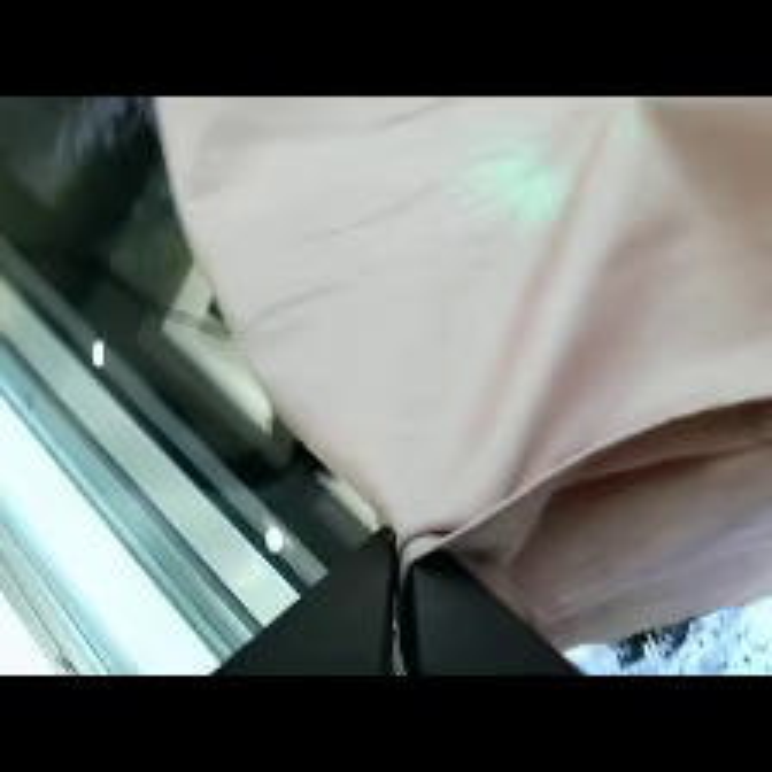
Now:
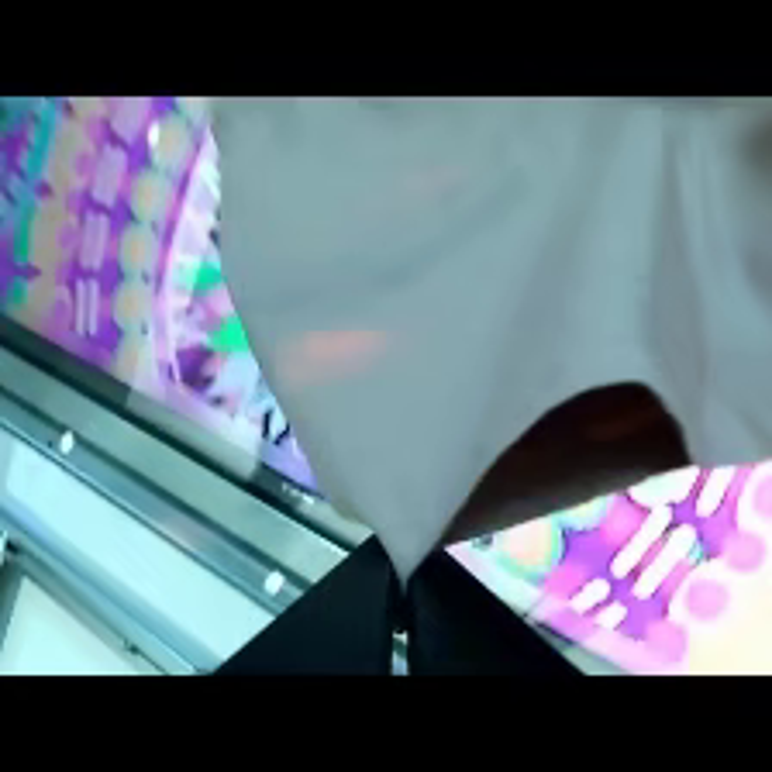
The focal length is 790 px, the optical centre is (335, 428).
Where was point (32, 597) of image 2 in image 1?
out of view
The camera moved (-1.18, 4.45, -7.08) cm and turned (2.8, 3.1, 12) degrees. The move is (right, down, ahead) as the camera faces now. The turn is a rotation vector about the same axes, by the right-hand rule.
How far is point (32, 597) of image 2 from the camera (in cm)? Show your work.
Same point in image 1: out of view, so can't triangulate
Estimated depth: about 55.7 cm
